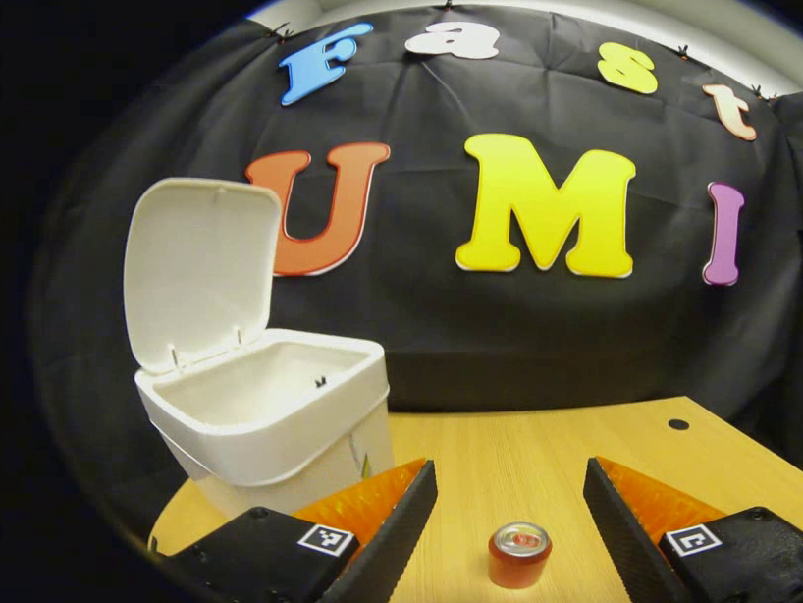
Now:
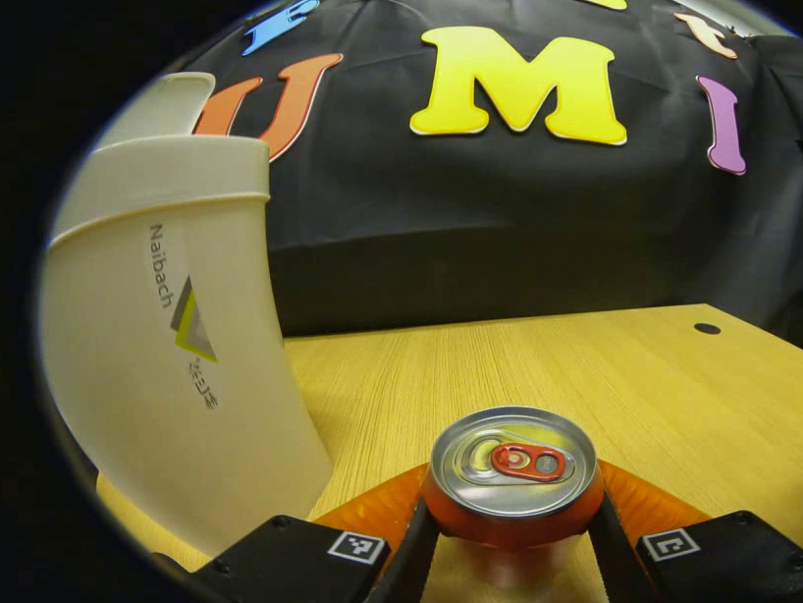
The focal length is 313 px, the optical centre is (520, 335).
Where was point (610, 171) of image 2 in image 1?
[614, 300]
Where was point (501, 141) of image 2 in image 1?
[528, 278]
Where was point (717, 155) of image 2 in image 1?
[711, 272]
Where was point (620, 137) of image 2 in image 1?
[627, 270]
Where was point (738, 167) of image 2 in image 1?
[730, 278]
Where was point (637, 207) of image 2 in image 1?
[633, 328]
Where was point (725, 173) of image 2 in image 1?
[717, 286]
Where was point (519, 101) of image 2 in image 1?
[547, 237]
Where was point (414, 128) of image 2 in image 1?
[459, 262]
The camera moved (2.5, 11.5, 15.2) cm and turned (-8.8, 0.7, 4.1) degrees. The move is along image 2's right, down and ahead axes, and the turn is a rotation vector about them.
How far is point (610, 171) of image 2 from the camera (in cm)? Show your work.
In image 1: (614, 300)
Lens distortion: too large to triangulate
Depth ≈ 42.0 cm
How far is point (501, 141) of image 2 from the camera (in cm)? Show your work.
In image 1: (528, 278)
Lens distortion: too large to triangulate
Depth ≈ 37.0 cm
